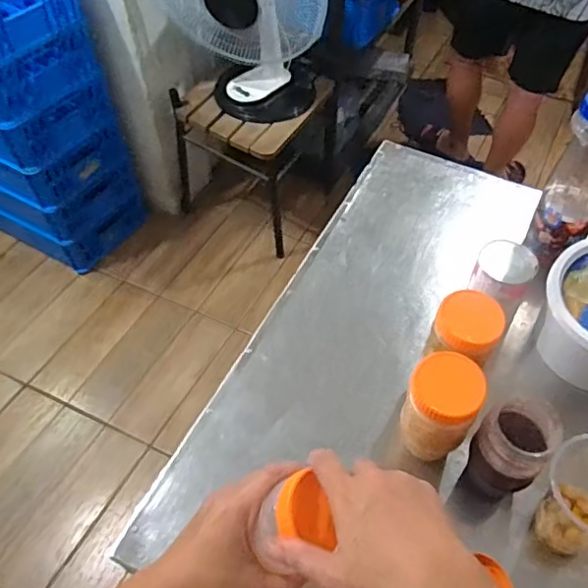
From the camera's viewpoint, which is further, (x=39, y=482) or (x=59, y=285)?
(x=59, y=285)

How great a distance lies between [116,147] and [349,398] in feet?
4.765

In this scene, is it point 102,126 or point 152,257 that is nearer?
point 102,126

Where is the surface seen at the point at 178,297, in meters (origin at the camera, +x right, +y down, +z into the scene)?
(-0.372, 0.010, 1.940)

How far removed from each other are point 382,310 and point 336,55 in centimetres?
148.7

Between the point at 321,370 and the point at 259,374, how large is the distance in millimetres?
78

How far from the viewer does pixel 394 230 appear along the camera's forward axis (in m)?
0.869

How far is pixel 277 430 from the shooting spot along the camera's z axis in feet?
2.192

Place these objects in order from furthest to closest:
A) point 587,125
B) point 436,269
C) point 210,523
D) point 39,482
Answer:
1. point 39,482
2. point 436,269
3. point 587,125
4. point 210,523

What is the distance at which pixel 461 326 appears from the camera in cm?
59.3

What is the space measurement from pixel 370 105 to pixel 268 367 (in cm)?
203.9

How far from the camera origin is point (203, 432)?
667 millimetres

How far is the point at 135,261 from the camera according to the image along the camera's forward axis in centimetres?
204.7

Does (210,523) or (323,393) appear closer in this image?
(210,523)

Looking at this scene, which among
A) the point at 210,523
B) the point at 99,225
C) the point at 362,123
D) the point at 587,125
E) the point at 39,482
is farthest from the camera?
the point at 362,123

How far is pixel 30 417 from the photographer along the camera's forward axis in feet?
5.449

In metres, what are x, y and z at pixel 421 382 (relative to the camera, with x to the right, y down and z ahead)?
(0.127, 0.087, 0.545)

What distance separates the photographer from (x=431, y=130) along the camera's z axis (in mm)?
2422

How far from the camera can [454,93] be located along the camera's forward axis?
209.6cm

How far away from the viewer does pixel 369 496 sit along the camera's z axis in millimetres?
386

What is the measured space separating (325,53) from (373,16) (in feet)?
0.674

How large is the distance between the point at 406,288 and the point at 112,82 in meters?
1.324

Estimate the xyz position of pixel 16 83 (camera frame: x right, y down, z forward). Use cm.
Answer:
(-67.0, -51.9, 147.7)
